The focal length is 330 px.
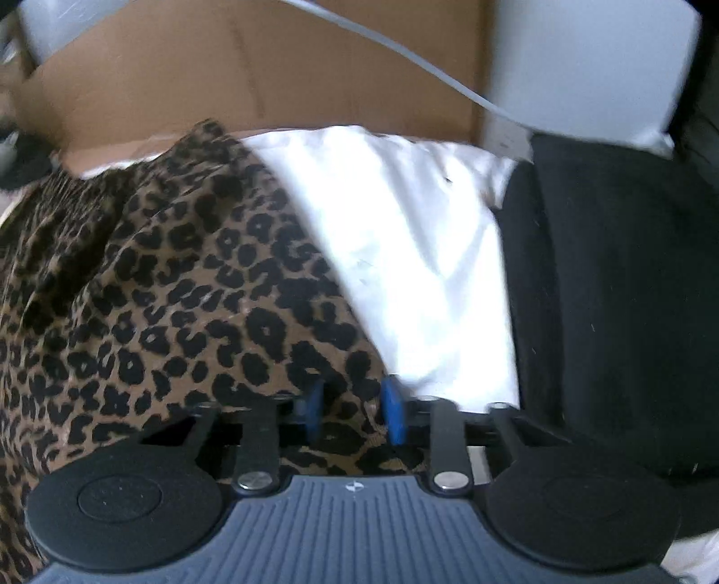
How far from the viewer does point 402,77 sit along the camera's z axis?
240 millimetres

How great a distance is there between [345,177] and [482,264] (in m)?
0.12

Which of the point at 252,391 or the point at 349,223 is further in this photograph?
the point at 349,223

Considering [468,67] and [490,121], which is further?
[490,121]

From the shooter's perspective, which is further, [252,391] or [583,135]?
[583,135]

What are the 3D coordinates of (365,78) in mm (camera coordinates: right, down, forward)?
(6, -206, 252)

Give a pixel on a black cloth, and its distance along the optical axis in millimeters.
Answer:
(606, 292), 139 millimeters

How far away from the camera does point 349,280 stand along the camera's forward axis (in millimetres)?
196

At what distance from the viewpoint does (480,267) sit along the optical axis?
7.21 inches

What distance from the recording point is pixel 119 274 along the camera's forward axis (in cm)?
19.4

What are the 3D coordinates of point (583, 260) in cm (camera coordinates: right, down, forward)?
(12.4, -2.5, 15.2)

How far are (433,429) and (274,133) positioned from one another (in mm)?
302

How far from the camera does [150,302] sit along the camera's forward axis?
19.8 centimetres

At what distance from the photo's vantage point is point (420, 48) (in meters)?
0.21

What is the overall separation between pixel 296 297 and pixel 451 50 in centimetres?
23.0

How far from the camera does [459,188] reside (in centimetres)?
22.8

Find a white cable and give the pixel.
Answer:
(405,49)

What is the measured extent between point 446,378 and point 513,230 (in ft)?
0.32

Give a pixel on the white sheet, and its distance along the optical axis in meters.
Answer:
[405,251], 0.198 meters

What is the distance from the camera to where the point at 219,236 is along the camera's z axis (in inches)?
8.75
